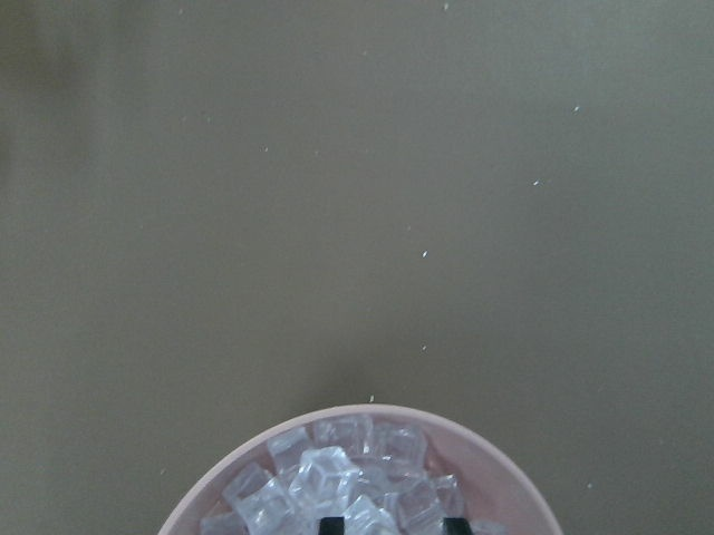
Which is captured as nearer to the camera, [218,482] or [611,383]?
[218,482]

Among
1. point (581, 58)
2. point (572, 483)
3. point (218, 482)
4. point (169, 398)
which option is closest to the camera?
point (218, 482)

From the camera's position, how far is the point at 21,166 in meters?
0.331

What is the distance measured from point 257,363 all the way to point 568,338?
21.4 cm

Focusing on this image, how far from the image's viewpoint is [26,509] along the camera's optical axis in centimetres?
29.9

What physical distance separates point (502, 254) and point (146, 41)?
11.31 inches

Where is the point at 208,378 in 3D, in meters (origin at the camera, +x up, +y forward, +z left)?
(-0.068, 0.325, 0.094)

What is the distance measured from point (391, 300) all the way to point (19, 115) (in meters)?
0.271

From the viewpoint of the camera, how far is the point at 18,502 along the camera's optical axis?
0.299 m

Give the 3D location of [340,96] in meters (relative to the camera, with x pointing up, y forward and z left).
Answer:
(0.124, 0.369, 0.012)

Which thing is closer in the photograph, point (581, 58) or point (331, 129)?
point (331, 129)

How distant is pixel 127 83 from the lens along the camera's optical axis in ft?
1.146

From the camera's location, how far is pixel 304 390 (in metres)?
0.332

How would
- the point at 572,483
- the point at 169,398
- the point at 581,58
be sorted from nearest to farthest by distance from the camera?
the point at 169,398 → the point at 572,483 → the point at 581,58

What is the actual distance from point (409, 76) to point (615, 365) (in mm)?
253

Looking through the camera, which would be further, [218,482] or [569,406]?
[569,406]

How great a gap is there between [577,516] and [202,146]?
35.2cm

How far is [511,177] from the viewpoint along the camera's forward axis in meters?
0.377

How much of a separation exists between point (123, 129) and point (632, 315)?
376mm

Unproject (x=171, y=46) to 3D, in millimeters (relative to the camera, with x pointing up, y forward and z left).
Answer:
(155, 358, 128)

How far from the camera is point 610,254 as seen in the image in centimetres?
37.8

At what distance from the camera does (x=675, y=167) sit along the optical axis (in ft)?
1.306

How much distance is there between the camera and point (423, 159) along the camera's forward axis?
1.214ft
